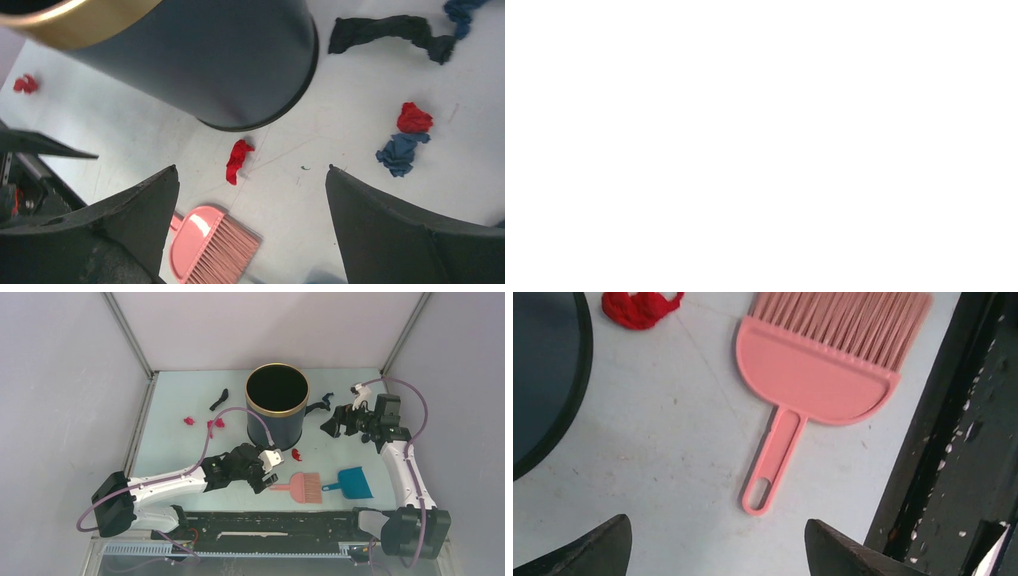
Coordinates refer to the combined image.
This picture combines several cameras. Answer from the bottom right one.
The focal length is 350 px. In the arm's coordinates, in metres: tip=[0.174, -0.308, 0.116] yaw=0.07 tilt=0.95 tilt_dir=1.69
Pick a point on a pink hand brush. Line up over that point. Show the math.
Pink hand brush: at (815, 367)
Going straight down, the gripper lands at: (727, 518)
Error right in the image ≈ 0.066 m
Error up in the image ≈ 0.110 m
Image right, in the arm's axes = (cos(yaw), sin(yaw)) = (cos(0.07), sin(0.07)) = (0.998, 0.070)
Image up, in the arm's axes = (-sin(yaw), cos(yaw)) = (-0.070, 0.998)
Move = error right × image right + error up × image up = 0.066 × (0.998, 0.070) + 0.110 × (-0.070, 0.998) = (0.058, 0.114) m
New position = tip + move = (0.174, -0.308) + (0.058, 0.114) = (0.232, -0.194) m
Length of the move = √(0.058² + 0.114²) = 0.128 m
Lined up before the move (within 0.02 m)? 0.128 ≥ 0.02, so no
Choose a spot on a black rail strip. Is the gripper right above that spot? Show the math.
Black rail strip: at (956, 452)
Going straight down, the gripper lands at: (727, 518)
Error right in the image ≈ 0.165 m
Error up in the image ≈ 0.046 m
Image right, in the arm's axes = (cos(yaw), sin(yaw)) = (cos(0.07), sin(0.07)) = (0.998, 0.070)
Image up, in the arm's axes = (-sin(yaw), cos(yaw)) = (-0.070, 0.998)
Move = error right × image right + error up × image up = 0.165 × (0.998, 0.070) + 0.046 × (-0.070, 0.998) = (0.161, 0.057) m
New position = tip + move = (0.174, -0.308) + (0.161, 0.057) = (0.335, -0.251) m
Length of the move = √(0.161² + 0.057²) = 0.171 m
Lined up (within 0.02 m)? 0.171 ≥ 0.02, so no
